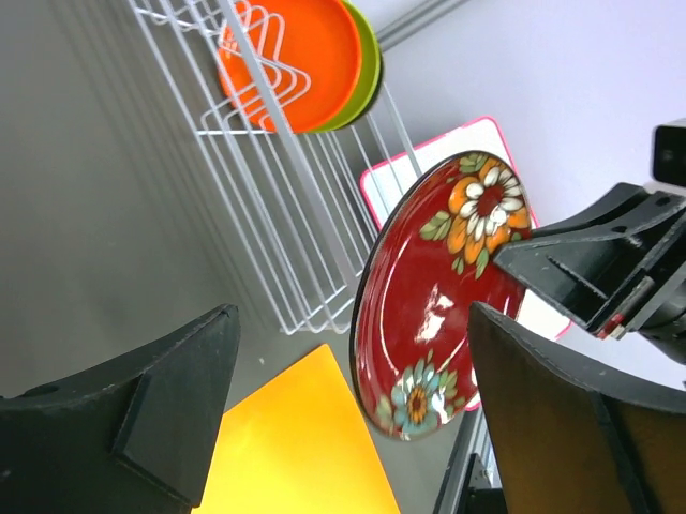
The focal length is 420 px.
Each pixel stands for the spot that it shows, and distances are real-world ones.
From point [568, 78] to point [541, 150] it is 12.5 centimetres.
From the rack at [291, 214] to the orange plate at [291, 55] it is 16.8 centimetres.
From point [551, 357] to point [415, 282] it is 12.9 centimetres.
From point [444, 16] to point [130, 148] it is 67.1 centimetres.
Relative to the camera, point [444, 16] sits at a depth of 76.7 centimetres.
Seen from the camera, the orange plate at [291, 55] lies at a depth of 43.1 centimetres.
